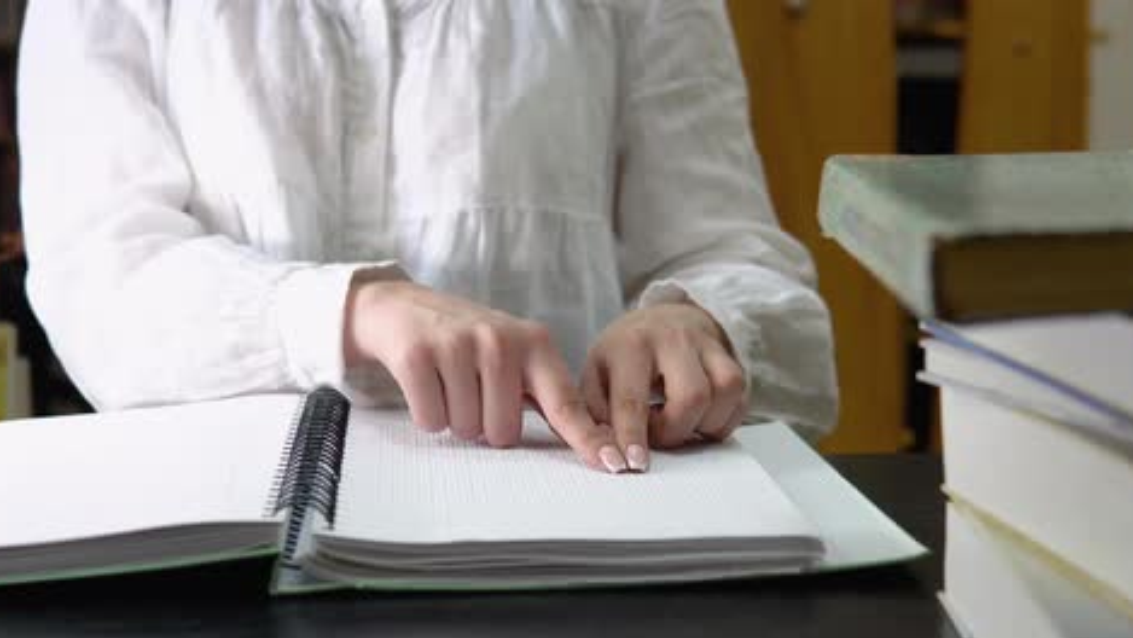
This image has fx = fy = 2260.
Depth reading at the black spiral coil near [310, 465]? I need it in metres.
around 1.09m
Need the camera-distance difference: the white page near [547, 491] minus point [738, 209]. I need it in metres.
around -0.55m
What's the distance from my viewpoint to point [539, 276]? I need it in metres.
around 1.58m
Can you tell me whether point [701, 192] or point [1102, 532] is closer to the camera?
point [1102, 532]
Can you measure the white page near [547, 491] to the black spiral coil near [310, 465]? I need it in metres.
around 0.12m
